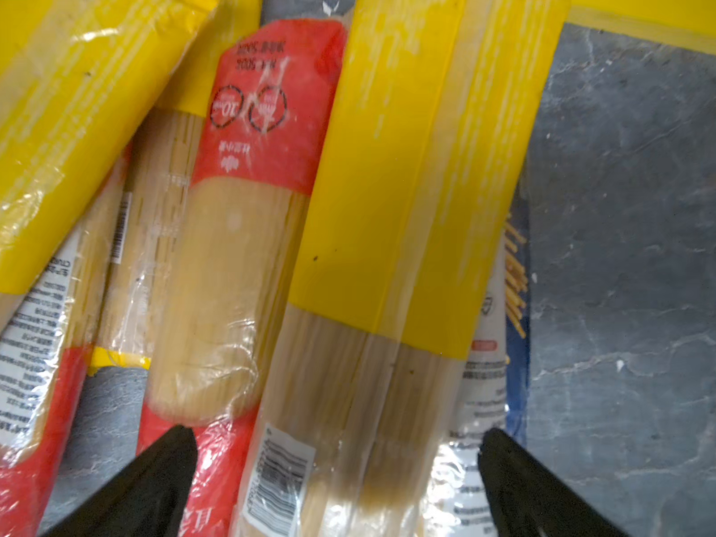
**Question:** Range to the point at [107, 292]?
**Answer:** 0.157 m

**Question:** Range to the red packet at [252, 139]?
**Answer:** 0.137 m

**Question:** Range to the point at [256, 476]?
**Answer:** 0.126 m

**Question:** Range to the point at [487, 132]?
**Answer:** 0.123 m

**Question:** Range to the point at [681, 337]?
**Answer:** 0.219 m

**Question:** Range to the point at [606, 64]?
**Answer:** 0.222 m

